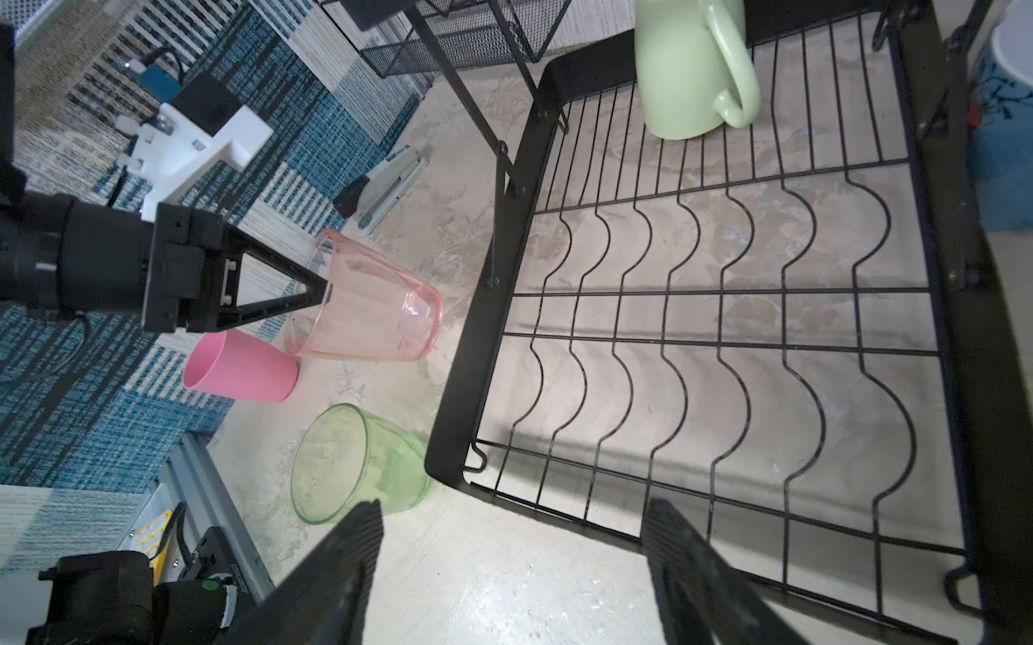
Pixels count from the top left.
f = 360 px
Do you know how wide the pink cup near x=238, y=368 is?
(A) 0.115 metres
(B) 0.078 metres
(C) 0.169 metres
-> B
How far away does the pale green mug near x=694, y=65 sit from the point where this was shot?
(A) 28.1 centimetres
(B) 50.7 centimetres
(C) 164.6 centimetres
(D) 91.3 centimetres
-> A
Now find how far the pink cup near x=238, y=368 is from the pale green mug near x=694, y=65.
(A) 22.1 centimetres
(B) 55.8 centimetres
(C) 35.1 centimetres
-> B
